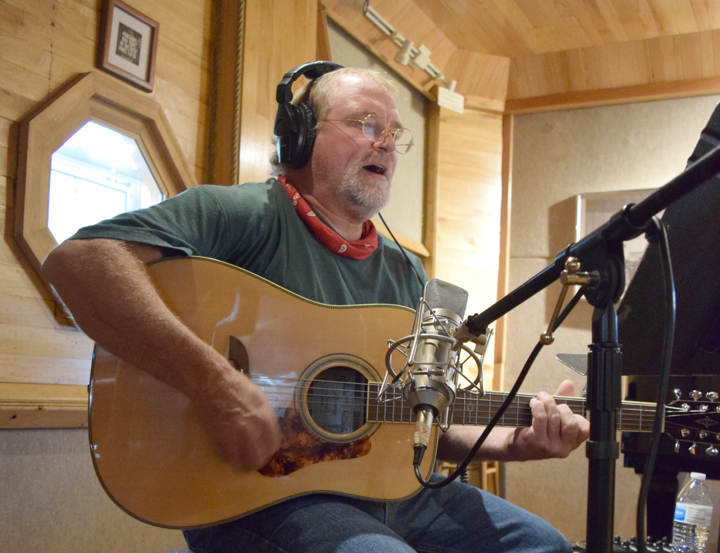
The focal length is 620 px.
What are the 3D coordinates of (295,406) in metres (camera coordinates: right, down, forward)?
(-0.14, 0.28, 1.30)

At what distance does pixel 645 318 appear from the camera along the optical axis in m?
1.64

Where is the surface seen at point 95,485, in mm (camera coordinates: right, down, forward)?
(-809, 639, 1885)

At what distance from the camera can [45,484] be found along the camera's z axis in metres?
1.75

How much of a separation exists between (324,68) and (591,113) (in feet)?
8.86

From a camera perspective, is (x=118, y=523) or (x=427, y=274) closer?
(x=118, y=523)

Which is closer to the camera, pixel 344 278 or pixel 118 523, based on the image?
pixel 344 278

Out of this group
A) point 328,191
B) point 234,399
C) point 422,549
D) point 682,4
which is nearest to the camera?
point 234,399

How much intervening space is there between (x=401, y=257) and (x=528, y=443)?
0.65 meters

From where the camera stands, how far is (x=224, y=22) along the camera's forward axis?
2.43m

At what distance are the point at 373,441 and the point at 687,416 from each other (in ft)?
2.44

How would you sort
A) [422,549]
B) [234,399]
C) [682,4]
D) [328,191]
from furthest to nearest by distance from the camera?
[682,4] → [328,191] → [422,549] → [234,399]

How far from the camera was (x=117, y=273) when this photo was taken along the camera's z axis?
1.17 meters

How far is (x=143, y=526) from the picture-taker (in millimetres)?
2033

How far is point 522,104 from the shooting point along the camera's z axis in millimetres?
4152

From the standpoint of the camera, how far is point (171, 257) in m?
1.25

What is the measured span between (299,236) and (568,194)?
295 cm

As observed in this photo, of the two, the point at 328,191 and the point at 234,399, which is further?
the point at 328,191

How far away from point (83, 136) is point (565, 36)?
304 centimetres

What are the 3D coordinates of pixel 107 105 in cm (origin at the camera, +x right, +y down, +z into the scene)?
(-83, -57, 204)

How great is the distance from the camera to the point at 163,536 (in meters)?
2.10

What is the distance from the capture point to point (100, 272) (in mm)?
1172

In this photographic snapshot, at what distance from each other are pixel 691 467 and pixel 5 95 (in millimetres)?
2301
